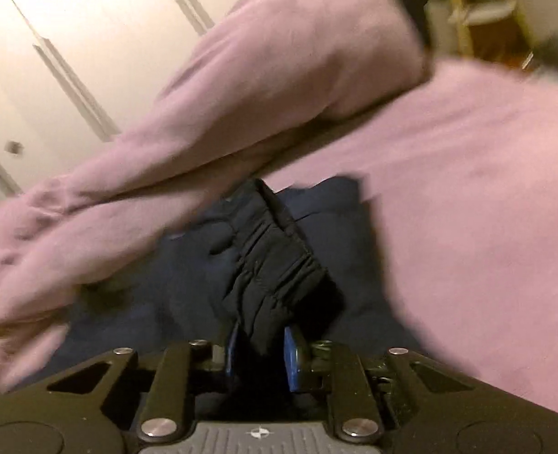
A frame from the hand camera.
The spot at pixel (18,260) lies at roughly 51.3 centimetres from the camera.
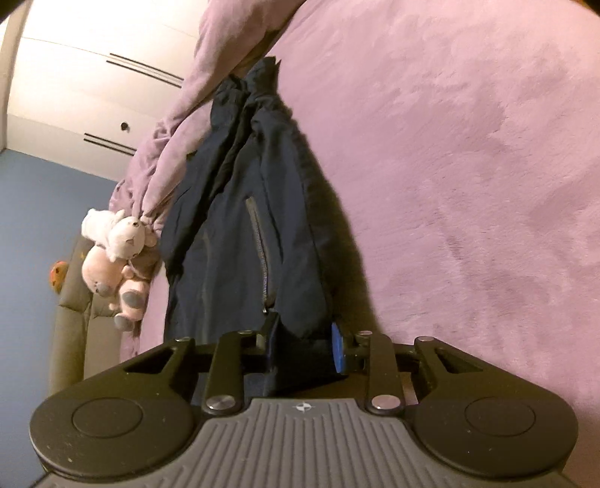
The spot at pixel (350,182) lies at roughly 23.2 centimetres from the camera.
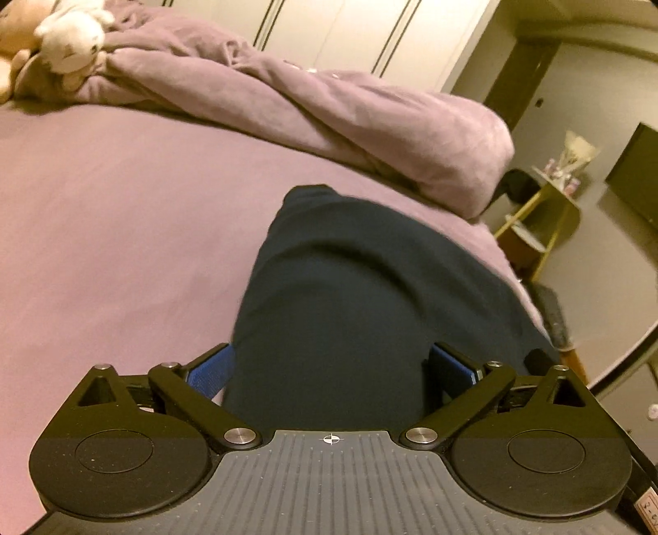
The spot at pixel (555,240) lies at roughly 177.2 centimetres from the camera.
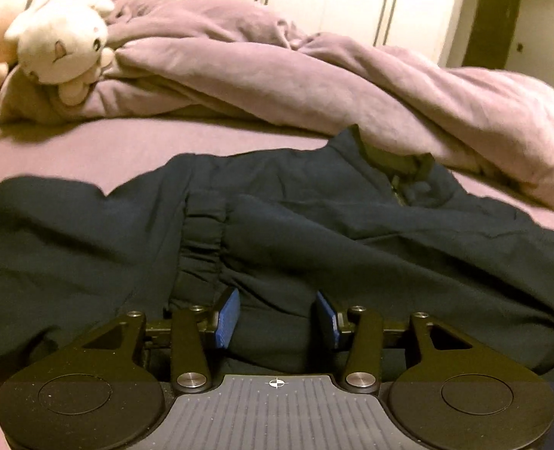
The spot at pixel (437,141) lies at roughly 40.8 centimetres from the camera.
